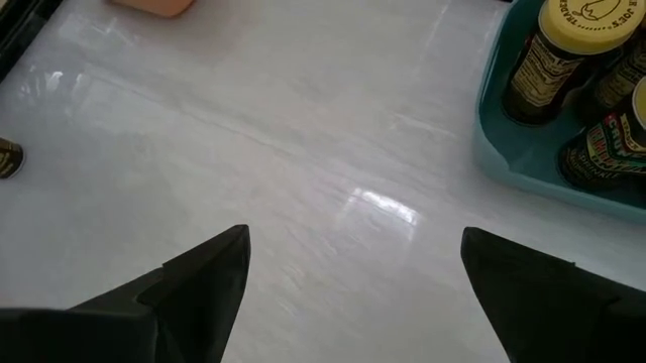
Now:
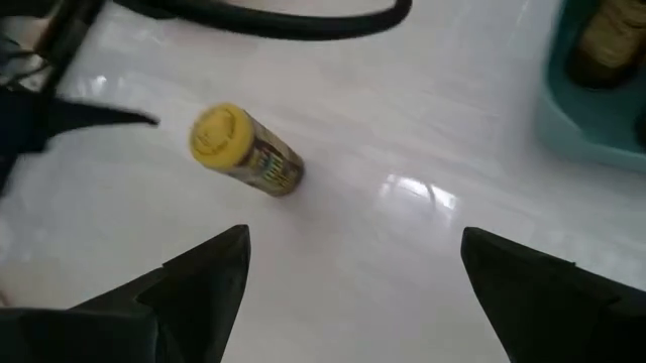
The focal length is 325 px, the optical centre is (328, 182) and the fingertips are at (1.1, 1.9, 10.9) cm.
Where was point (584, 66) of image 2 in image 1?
[517, 102]
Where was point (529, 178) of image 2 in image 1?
[469, 200]
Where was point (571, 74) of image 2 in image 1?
[506, 108]
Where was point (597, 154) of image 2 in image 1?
[521, 183]
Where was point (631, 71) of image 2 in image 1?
[554, 111]
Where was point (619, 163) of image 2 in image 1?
[540, 191]
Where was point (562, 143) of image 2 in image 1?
[494, 171]
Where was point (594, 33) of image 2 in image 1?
[522, 77]
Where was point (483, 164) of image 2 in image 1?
[431, 184]
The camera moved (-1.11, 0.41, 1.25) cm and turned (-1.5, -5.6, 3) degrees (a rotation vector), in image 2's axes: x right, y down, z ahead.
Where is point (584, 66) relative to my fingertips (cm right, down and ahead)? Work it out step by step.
Match in image 1: (517, 102)
Lens distortion: small, but the parallax is too slight for a reliable depth
Depth ≈ 23.7 cm
Right of the camera ≈ 19.0 cm
Down from the camera ≈ -8.6 cm
From the fingertips = (right, down, depth) − fingertips = (19.0, -8.6, 23.7) − (1.1, 1.9, 10.9) = (17.9, -10.5, 12.8) cm
If I closed now, would that point be between the fingertips? no
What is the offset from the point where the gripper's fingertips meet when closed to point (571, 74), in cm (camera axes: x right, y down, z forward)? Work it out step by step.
Match in image 1: (506, 108)
Lens distortion: small, but the parallax is too slight for a reliable depth
Depth ≈ 25.4 cm
Right of the camera ≈ 19.3 cm
Down from the camera ≈ -8.6 cm
From the fingertips = (right, down, depth) − fingertips = (19.3, -8.6, 25.4) − (1.1, 1.9, 10.9) = (18.2, -10.5, 14.5) cm
If I closed now, would that point be between the fingertips? no
